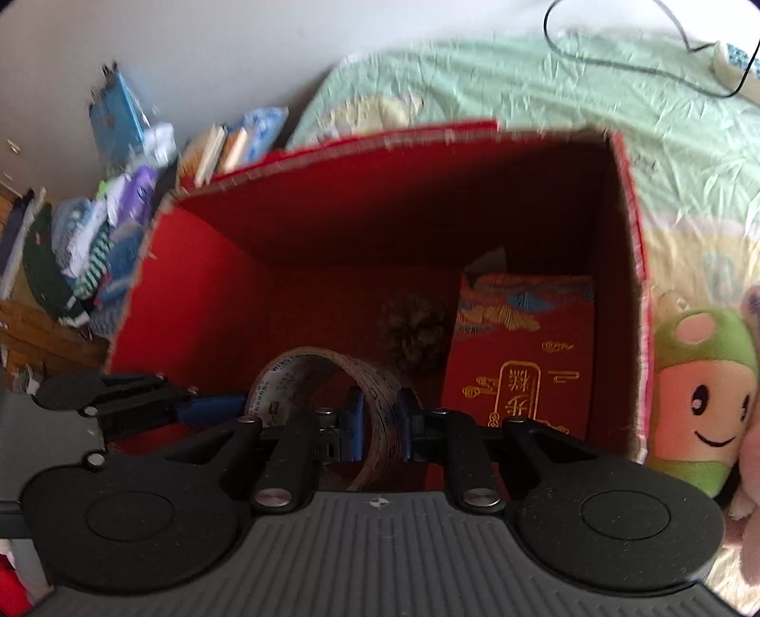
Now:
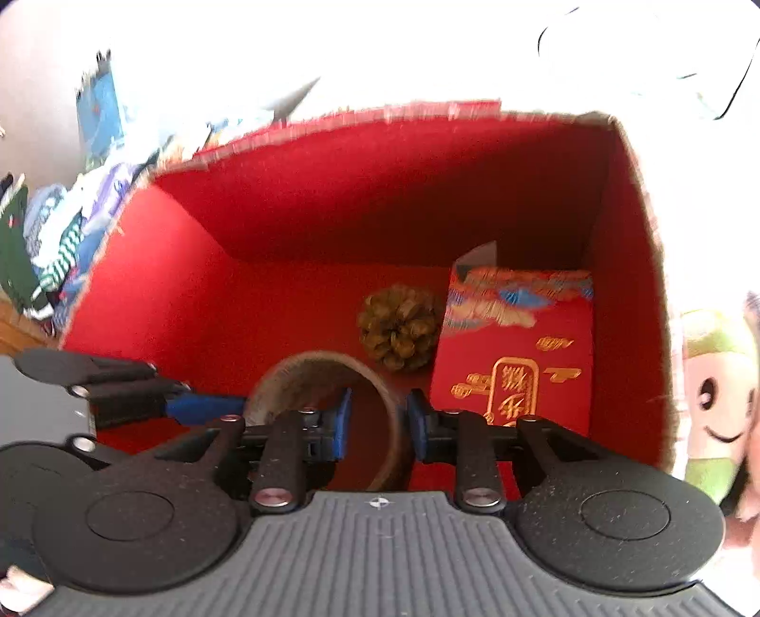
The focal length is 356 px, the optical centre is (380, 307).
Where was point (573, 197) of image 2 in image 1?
[574, 206]
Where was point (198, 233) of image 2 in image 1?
[225, 247]
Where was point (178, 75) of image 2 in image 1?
[189, 80]
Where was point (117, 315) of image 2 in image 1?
[156, 332]
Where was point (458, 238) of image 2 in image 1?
[468, 244]
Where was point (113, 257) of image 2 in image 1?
[148, 280]
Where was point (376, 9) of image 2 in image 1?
[378, 1]
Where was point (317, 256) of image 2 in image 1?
[339, 261]
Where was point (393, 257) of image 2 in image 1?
[410, 260]
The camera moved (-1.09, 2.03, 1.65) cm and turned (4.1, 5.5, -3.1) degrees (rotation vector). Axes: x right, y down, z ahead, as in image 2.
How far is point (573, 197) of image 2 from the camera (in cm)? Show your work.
In image 1: (574, 206)
Lens distortion: too large to triangulate
Depth ~ 15.4 cm
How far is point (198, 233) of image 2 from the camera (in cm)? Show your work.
In image 1: (225, 247)
Lens distortion: too large to triangulate
Depth ~ 27.0 cm
